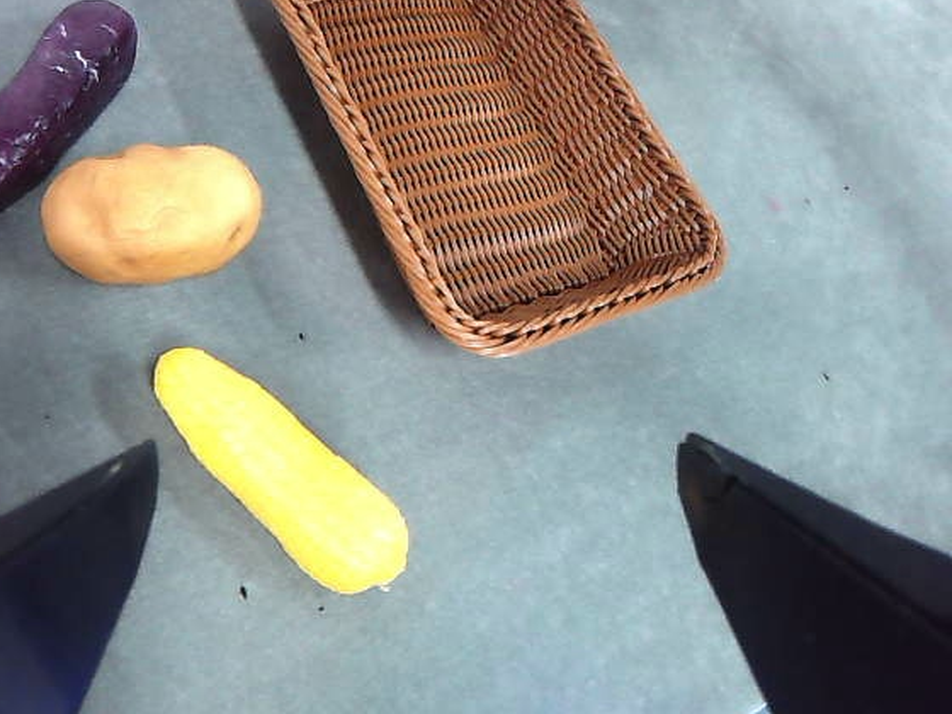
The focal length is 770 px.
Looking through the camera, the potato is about 13.0 inches away.
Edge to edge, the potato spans 2.4 inches.
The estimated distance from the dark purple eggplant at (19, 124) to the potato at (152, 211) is 3.2 inches.
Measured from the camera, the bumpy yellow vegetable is 12.4 inches away.
